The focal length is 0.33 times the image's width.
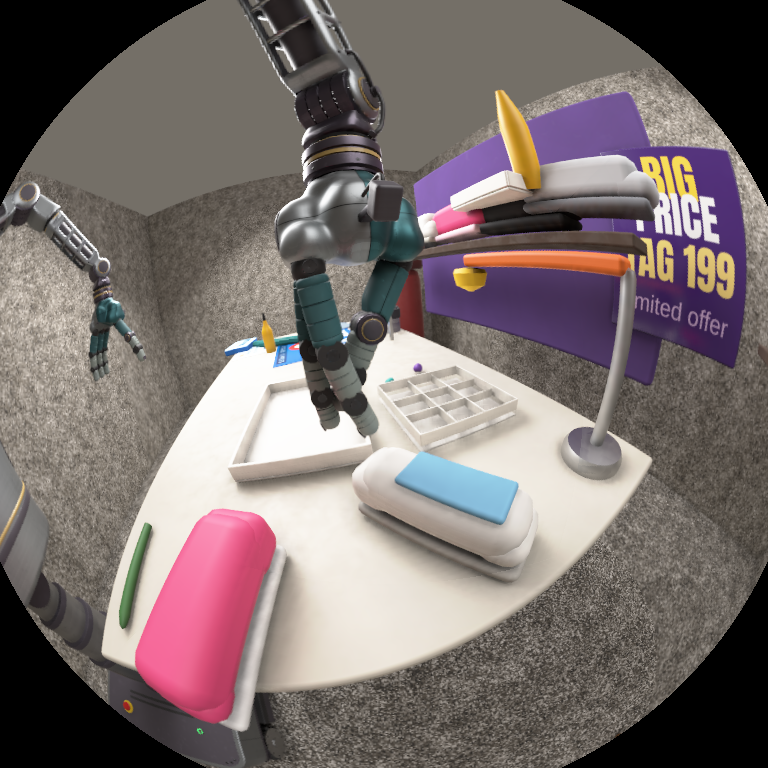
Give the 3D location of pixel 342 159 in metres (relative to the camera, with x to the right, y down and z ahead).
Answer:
(-0.037, -0.201, 0.163)

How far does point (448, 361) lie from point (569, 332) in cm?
47.7

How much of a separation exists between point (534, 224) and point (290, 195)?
2.635 m

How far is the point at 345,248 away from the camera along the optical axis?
0.617 ft

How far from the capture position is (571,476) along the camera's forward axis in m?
0.309

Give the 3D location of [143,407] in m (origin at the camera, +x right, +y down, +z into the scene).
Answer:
(-2.103, 0.206, 1.518)

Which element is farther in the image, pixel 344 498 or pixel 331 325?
pixel 344 498

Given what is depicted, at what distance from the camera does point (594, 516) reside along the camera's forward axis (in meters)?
0.232

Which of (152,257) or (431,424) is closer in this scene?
(431,424)

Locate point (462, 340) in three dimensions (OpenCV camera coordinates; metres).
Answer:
(0.839, -0.465, 2.612)

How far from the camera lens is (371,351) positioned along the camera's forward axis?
0.886 ft

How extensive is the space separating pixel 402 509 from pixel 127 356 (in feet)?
8.142

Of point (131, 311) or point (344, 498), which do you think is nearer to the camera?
point (344, 498)

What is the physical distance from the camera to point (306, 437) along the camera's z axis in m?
0.496

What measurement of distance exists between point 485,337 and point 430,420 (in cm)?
199.6

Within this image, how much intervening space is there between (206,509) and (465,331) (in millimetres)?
2591

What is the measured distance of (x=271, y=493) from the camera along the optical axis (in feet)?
1.191

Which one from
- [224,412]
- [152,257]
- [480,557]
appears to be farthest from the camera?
[152,257]

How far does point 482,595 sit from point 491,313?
46.05 inches

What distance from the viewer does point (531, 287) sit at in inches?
33.43

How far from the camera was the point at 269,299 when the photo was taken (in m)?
2.406

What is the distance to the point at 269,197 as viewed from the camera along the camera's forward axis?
197.8 centimetres

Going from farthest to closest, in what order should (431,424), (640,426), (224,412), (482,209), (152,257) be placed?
1. (152,257)
2. (640,426)
3. (224,412)
4. (482,209)
5. (431,424)
